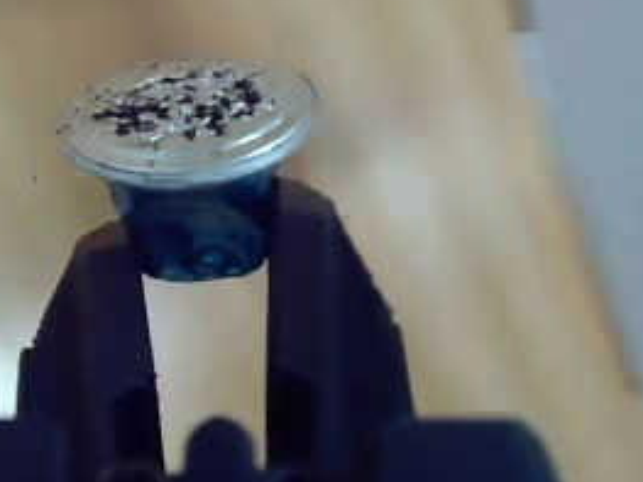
Measured in 3D, the distance from pixel [424, 292] to pixel [20, 6] is five inches.
Measured in 3D, the distance from pixel [521, 182] to pixel [297, 52] is three inches.
Measured in 3D, the distance from pixel [514, 184] to pixel [609, 150] is one inch.
Measured from the camera, the farther of pixel [424, 292] and pixel [20, 6] is pixel [424, 292].
Measured from the camera, pixel [245, 390] is eight inches away.
From the viewpoint of this photo, pixel [609, 150] is eight inches away.
